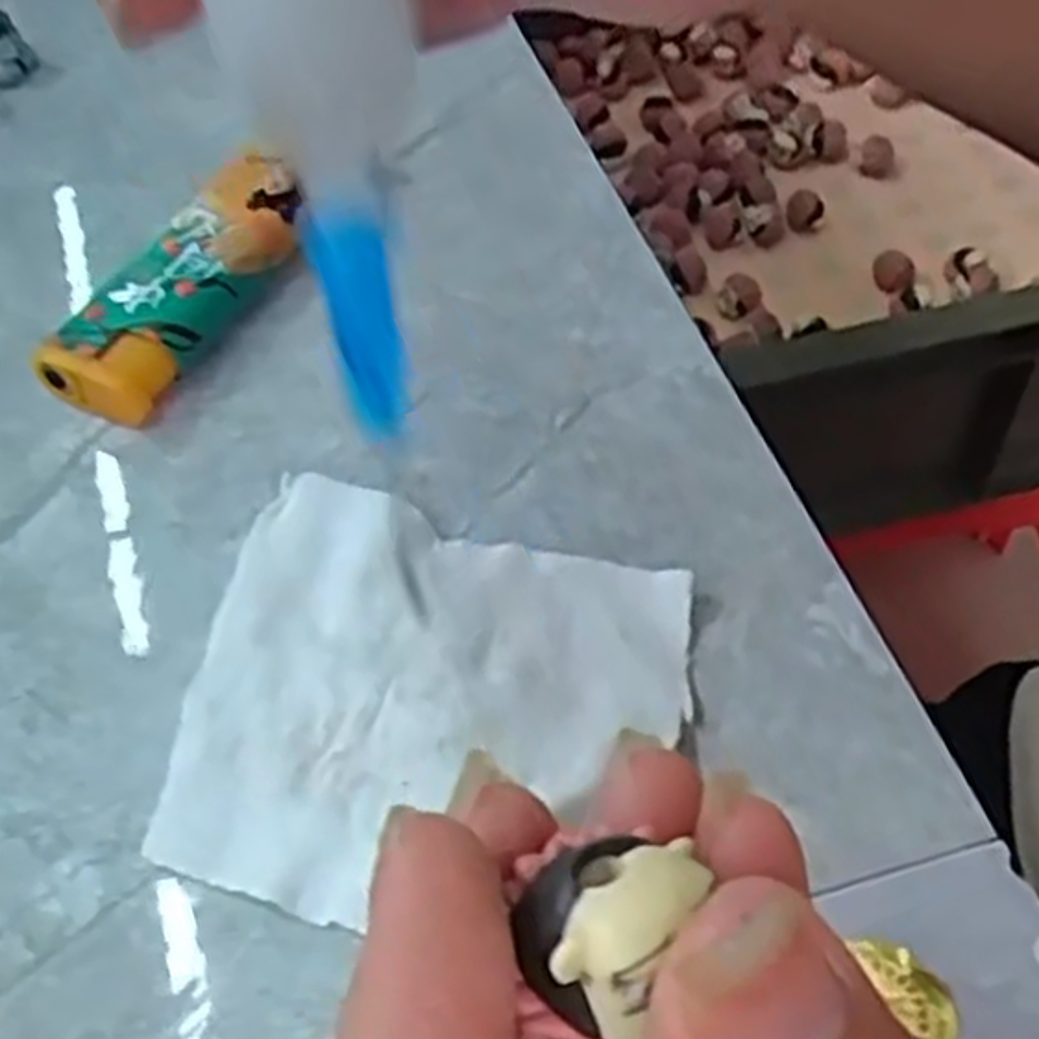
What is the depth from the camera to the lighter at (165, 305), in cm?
22.9
